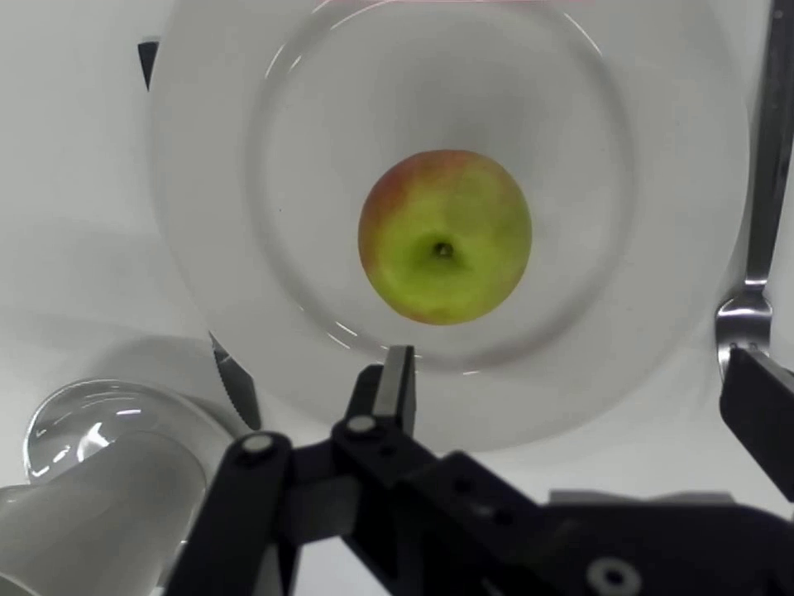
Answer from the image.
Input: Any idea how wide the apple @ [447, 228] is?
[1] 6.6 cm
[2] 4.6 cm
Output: 1
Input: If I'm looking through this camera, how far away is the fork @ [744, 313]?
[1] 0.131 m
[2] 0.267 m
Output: 2
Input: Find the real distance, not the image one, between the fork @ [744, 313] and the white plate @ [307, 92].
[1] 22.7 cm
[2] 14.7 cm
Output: 1
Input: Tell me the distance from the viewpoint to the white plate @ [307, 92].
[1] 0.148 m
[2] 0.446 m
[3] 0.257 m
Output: 3
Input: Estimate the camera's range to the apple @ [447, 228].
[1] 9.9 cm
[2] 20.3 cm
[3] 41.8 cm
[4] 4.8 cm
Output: 2
